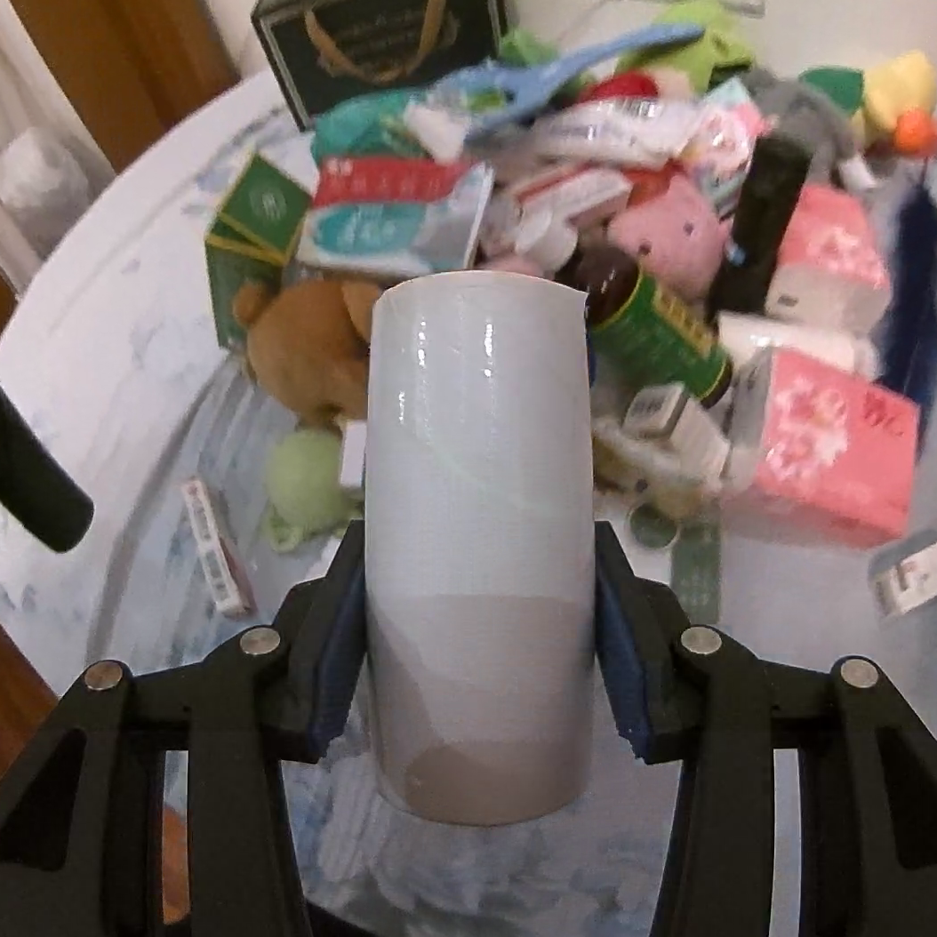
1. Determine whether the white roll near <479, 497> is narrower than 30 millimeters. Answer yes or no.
no
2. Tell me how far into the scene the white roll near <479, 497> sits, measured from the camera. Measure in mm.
90 millimeters
